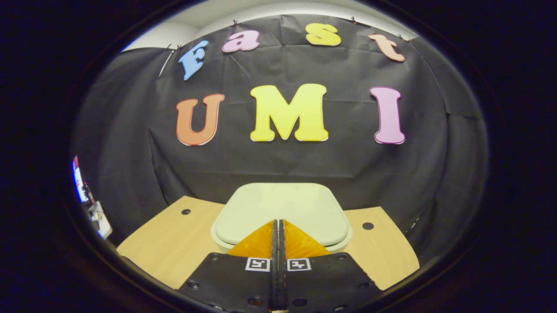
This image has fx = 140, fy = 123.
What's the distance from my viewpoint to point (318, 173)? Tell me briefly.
Roughly 0.614 m.
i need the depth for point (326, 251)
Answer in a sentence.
It's roughly 0.082 m from the lens.
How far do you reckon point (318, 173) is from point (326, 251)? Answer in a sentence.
My estimate is 0.549 m.
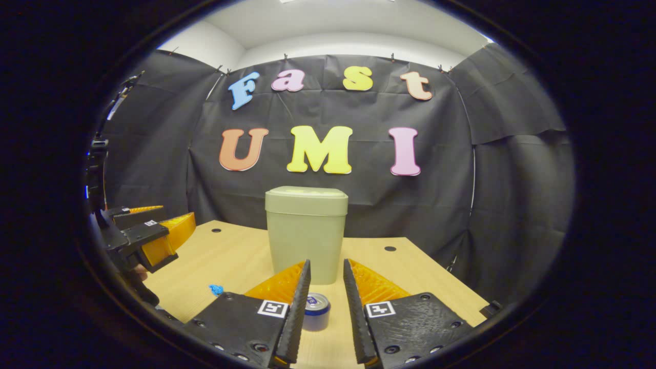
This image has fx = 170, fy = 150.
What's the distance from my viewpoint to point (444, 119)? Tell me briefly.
Roughly 0.717 m.
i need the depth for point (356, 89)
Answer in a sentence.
It's roughly 0.831 m from the lens.
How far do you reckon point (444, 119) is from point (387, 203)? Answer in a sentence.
My estimate is 0.693 m.
